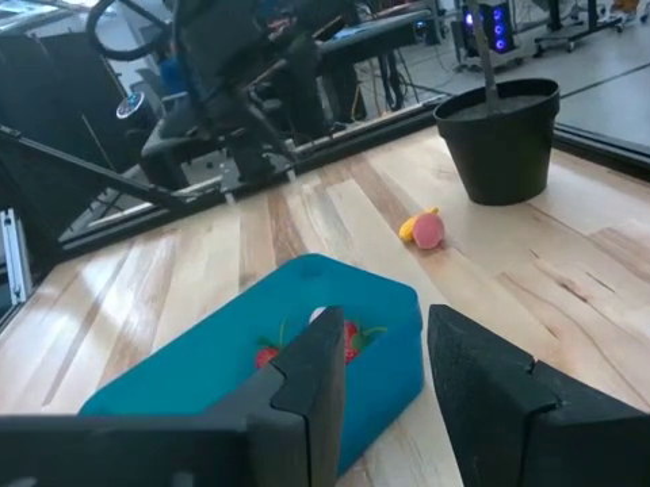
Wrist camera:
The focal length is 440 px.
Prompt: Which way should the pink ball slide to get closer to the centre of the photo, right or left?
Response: Left.

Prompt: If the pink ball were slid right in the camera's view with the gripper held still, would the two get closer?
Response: No.

